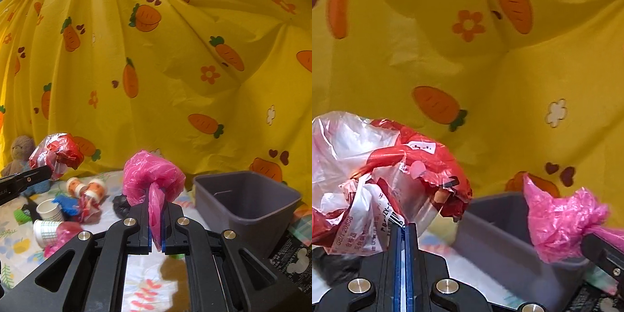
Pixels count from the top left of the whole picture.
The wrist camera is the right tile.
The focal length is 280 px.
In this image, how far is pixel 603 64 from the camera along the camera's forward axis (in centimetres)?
54.9

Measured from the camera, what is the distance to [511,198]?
585mm

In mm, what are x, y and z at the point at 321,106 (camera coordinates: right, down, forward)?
(-253, -91, 425)

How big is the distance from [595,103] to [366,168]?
0.584 meters

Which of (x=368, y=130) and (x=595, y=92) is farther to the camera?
(x=595, y=92)

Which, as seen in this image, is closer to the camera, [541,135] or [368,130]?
[368,130]

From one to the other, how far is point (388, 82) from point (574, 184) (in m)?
0.504

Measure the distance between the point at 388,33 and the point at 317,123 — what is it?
524 mm

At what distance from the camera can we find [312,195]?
0.105 metres

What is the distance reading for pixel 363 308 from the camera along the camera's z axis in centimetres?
6.6

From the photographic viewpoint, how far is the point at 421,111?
2.186 feet

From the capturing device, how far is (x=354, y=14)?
0.460 metres

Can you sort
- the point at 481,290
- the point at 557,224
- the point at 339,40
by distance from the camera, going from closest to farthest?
the point at 557,224, the point at 481,290, the point at 339,40

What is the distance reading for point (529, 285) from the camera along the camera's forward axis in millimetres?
348

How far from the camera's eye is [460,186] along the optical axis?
13.3 centimetres

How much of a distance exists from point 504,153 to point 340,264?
0.549 meters

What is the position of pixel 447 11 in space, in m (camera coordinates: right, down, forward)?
(-0.033, -0.336, 0.580)
